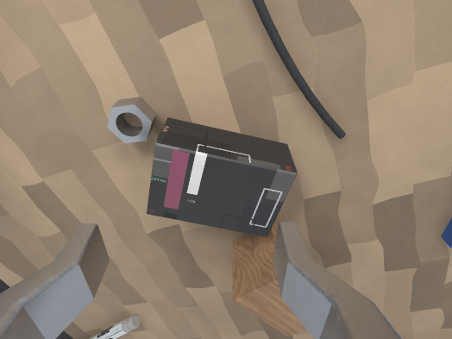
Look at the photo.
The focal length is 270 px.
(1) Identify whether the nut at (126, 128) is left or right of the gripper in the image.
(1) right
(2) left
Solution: 2
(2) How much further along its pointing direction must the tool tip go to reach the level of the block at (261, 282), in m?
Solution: 0.010 m
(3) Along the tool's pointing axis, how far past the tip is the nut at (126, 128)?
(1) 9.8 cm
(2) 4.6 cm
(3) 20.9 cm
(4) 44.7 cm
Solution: 2
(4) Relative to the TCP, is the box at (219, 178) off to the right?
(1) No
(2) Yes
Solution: 2
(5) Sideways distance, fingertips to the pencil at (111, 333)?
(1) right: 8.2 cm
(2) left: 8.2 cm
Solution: 2
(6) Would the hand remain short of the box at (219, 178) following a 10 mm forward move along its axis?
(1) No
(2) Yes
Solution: 2
